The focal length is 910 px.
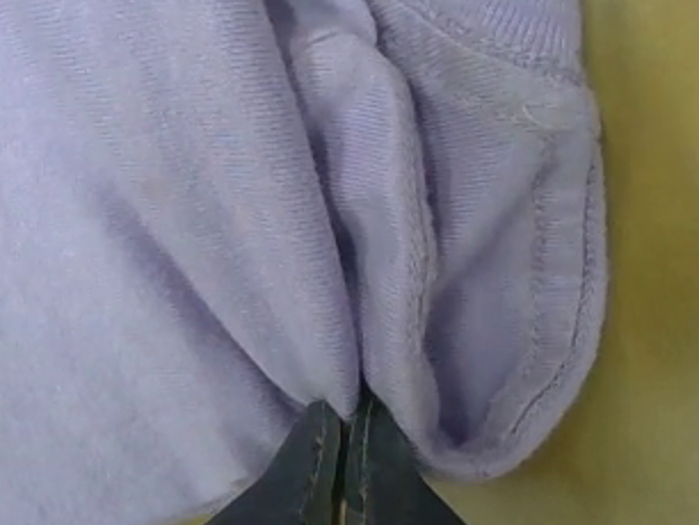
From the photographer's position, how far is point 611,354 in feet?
0.458

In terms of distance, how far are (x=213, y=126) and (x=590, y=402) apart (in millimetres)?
73

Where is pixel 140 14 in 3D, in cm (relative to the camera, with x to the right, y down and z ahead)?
(-3.1, -3.7, 13.7)

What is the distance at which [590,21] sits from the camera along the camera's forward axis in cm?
12.8

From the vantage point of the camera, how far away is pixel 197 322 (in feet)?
0.498

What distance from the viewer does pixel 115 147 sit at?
14.5cm

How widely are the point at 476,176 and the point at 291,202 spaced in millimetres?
28

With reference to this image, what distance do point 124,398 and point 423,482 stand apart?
0.235 feet

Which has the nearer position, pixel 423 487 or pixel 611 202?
pixel 423 487

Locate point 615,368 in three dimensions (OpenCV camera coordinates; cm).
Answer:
(4.2, 1.7, 14.0)

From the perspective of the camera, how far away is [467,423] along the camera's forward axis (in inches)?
5.56

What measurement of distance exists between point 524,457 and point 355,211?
0.150 ft

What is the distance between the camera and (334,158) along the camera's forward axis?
0.137m

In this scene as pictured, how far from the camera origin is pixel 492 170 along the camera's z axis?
0.134 metres

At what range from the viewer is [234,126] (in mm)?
135

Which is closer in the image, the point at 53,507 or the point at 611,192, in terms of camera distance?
the point at 611,192

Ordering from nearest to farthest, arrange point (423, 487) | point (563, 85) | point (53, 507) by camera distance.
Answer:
point (423, 487) → point (563, 85) → point (53, 507)

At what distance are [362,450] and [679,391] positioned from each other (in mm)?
55

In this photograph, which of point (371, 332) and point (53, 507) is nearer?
point (371, 332)

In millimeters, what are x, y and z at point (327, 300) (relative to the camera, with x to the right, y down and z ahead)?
(-3, 6, 135)

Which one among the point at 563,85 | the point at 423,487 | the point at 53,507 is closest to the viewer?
the point at 423,487

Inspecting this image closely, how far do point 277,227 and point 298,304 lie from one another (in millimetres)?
12

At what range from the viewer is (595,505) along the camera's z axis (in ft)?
0.480
